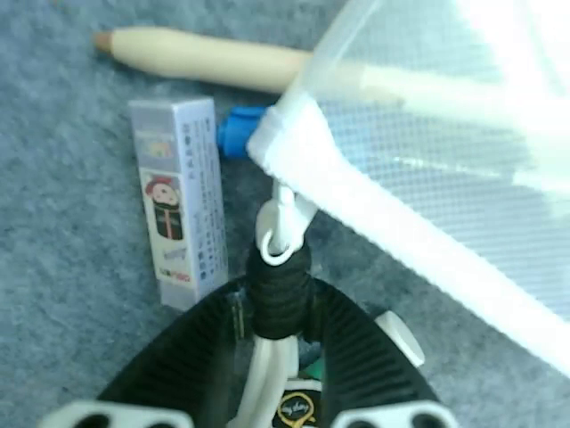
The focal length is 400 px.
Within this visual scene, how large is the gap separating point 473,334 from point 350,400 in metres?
0.081

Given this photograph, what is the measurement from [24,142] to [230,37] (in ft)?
0.221

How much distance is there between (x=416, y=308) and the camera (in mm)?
138

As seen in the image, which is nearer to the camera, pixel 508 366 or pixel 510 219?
pixel 510 219

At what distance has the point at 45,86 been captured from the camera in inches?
4.33

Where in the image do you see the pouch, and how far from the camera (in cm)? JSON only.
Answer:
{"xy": [446, 142], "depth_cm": 10.9}

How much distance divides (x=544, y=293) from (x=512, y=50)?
7.9cm

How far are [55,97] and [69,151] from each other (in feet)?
0.050

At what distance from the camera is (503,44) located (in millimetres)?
101

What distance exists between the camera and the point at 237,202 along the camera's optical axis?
12.4cm

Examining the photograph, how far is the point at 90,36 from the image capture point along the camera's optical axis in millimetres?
105

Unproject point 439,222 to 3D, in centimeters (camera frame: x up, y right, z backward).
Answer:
(-0.2, 4.3, -12.0)

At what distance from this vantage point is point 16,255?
0.131 meters

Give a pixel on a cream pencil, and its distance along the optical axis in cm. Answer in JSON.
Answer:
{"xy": [205, 58], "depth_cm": 9.9}

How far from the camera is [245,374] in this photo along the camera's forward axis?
0.486 ft

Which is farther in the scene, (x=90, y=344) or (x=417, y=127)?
(x=90, y=344)

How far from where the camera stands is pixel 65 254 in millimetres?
131

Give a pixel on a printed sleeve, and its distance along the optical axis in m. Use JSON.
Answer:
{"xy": [179, 201], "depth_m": 0.107}

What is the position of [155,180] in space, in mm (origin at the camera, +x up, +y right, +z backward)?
(9, -37, -106)

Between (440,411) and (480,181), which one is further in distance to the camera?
(480,181)
